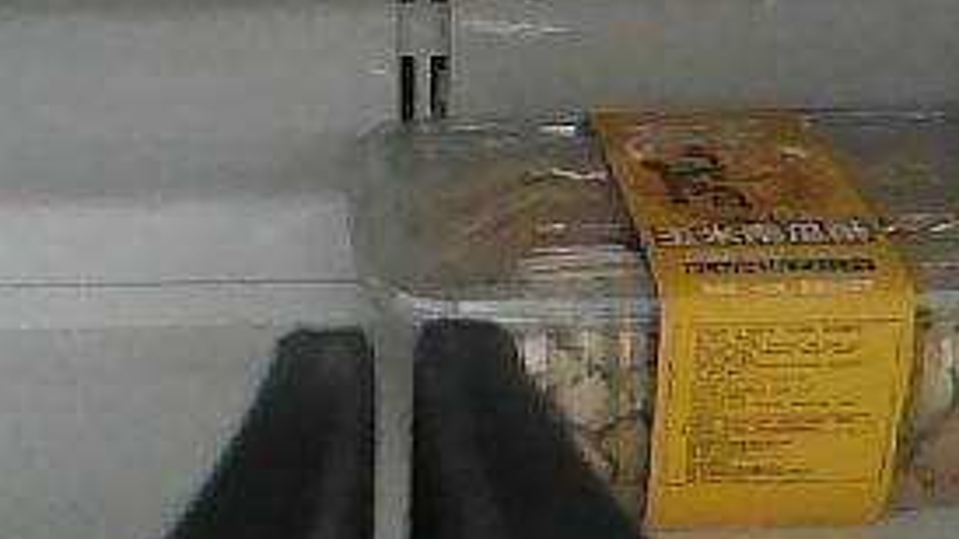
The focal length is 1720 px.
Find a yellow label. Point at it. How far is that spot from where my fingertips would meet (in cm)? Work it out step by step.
Where the fingertips would meet: at (384, 457), depth: about 12.0 cm
Yellow label: at (785, 288), depth: about 49.5 cm
Ahead = object depth - fingertip depth = 49.5 - 12.0 = 37.5 cm
Right of the fingertips: about 11.5 cm
Down from the fingertips: about 4.5 cm
Straight-line distance = sqrt(ahead^2 + right^2 + down^2) = sqrt(37.5^2 + 11.5^2 + 4.5^2) = 39.5 cm
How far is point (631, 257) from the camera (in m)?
0.520
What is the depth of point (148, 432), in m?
0.606
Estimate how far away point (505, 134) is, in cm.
62.7
